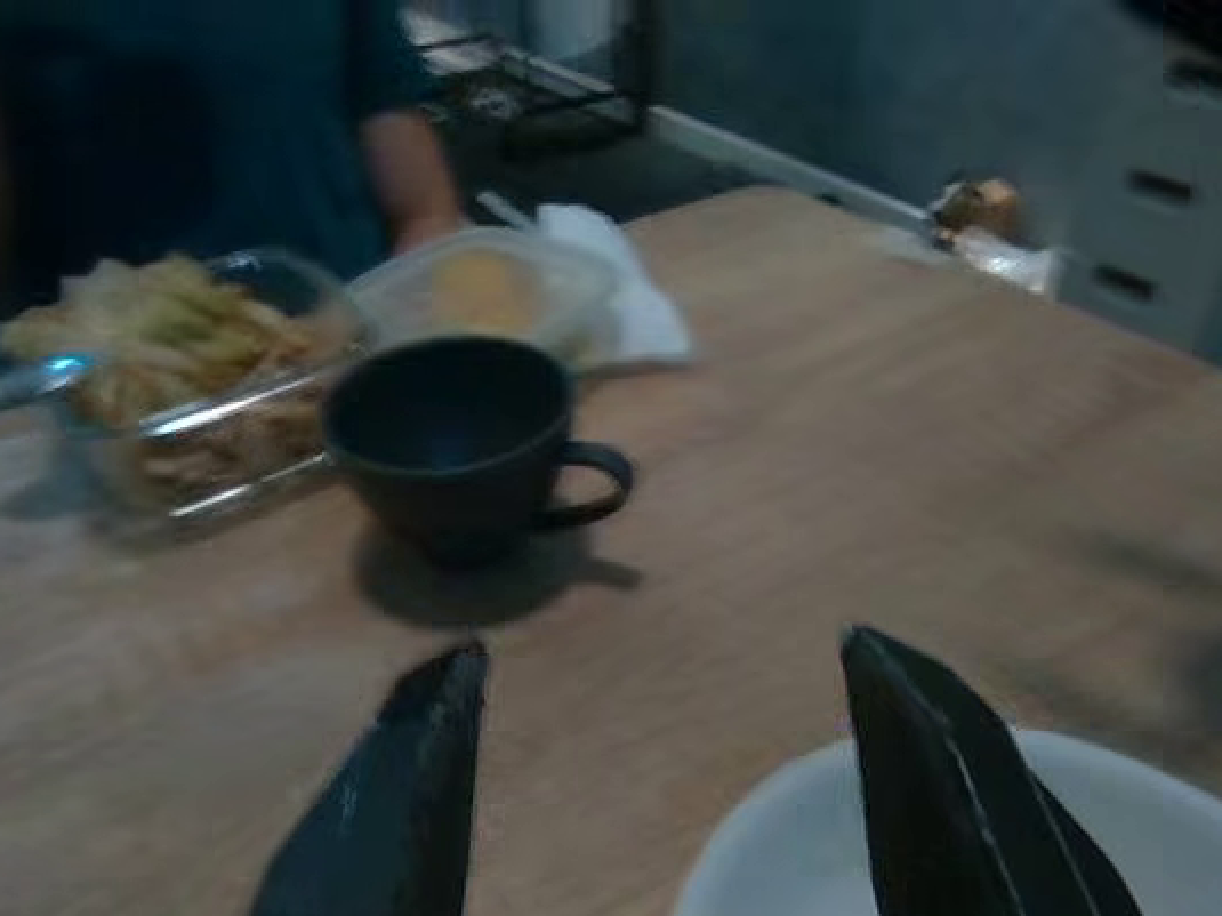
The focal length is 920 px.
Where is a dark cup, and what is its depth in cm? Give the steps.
Pixel: (448, 432)
Endpoints: (377, 517), (568, 380)
Span in pixels = sqrt((568 - 377)**2 + (517 - 380)**2) = 235 px
Actual span ~ 9.2 cm
Depth = focal length * actual span / span in pixels = 920 * 9.2 / 235 = 36.0 cm
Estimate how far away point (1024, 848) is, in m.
0.070
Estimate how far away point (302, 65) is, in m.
0.753
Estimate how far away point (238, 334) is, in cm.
45.8
